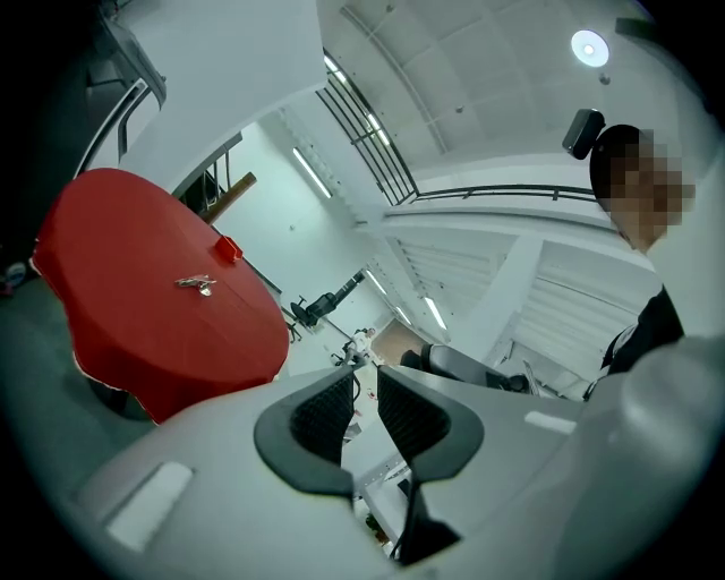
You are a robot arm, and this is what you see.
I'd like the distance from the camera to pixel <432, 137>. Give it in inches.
Roughly 149.4 inches.
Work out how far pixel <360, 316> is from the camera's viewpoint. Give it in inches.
Roughly 222.6 inches.
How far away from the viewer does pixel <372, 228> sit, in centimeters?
Roughly 342.1 centimeters.
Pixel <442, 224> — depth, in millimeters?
Roughly 1891 millimeters.
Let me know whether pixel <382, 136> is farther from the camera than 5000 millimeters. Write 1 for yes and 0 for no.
0
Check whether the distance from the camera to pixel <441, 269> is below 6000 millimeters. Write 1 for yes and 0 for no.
1
